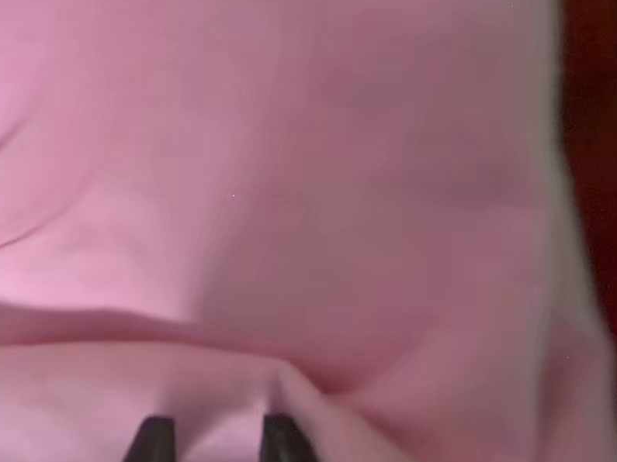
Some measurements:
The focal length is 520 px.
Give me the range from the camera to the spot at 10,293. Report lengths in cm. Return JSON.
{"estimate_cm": 11.6}
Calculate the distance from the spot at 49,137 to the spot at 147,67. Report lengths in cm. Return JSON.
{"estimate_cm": 2.7}
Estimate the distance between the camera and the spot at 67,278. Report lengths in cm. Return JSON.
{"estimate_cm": 11.1}
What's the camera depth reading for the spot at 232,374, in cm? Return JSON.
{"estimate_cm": 10.7}
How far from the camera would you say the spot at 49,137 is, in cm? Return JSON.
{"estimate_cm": 9.9}
